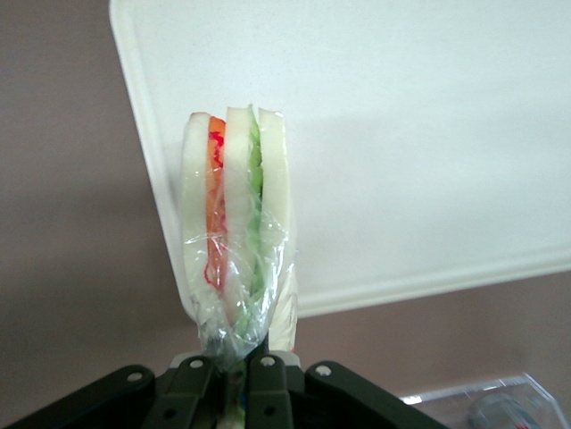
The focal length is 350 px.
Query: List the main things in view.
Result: Sandwich, white tray, black gripper, clear plastic container
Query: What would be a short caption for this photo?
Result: Gripper holding a wrapped item
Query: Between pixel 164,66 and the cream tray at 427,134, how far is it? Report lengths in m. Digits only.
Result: 0.208
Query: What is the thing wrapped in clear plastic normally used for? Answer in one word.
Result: Eating
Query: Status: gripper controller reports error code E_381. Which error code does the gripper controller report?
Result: E_381
